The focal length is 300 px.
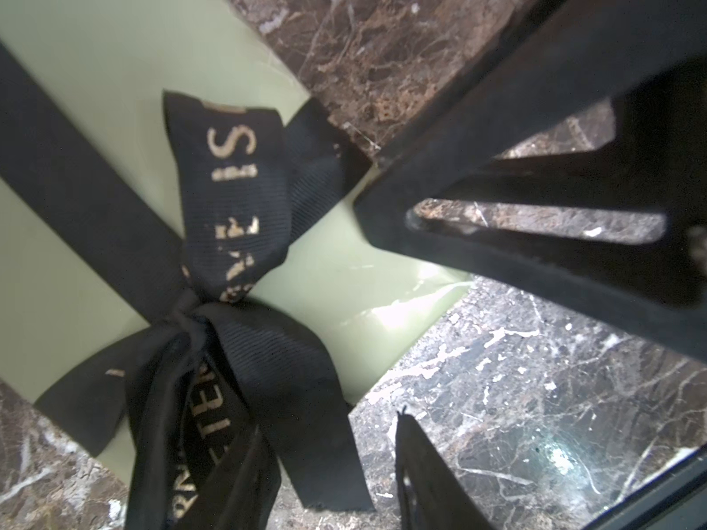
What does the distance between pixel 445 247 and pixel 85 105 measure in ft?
0.340

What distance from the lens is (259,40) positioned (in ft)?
0.267

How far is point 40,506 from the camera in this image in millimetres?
152

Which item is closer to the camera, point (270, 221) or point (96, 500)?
point (270, 221)

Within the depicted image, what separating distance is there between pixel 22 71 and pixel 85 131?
21 mm

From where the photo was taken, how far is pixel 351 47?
0.474ft

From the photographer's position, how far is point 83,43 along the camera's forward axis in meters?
0.075

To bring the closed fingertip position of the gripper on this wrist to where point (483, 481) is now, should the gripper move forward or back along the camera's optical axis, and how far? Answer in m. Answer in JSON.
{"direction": "forward", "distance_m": 0.086}

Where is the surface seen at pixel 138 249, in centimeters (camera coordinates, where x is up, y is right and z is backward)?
(0.4, -6.3, -8.2)

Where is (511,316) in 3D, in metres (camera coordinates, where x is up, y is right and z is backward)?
(-0.026, 0.086, -0.170)

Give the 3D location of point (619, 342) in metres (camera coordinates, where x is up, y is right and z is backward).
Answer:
(-0.041, 0.148, -0.180)

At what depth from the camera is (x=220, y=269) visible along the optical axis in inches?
2.68

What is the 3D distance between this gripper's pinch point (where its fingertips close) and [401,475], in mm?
24

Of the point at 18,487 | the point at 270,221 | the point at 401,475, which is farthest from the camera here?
the point at 18,487

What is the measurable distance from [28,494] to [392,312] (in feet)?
0.747

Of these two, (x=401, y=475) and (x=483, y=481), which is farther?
(x=483, y=481)

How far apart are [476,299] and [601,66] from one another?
0.452 feet

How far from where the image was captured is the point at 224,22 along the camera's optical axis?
79 mm

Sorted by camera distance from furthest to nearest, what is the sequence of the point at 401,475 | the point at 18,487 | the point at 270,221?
the point at 18,487, the point at 401,475, the point at 270,221

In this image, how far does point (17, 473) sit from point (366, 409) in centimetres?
19.6

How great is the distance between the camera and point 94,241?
80 millimetres

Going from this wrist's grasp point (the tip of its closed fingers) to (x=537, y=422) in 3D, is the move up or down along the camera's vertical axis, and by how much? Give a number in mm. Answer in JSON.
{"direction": "down", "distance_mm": 34}

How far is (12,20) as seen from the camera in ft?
0.237

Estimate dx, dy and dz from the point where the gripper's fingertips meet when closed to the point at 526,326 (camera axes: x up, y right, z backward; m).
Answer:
(0.019, 0.102, -0.077)

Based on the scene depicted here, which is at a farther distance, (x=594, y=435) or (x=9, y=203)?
(x=594, y=435)

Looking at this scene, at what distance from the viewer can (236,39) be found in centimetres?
8.0
